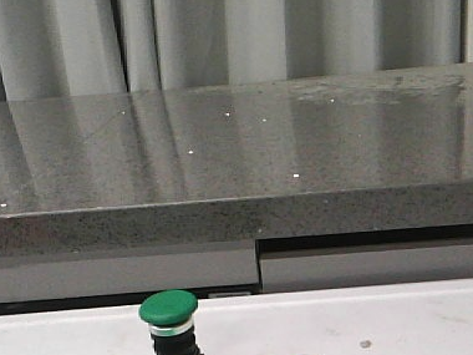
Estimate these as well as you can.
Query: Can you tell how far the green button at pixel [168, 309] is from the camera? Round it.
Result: 40cm
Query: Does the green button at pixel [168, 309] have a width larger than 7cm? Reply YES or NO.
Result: NO
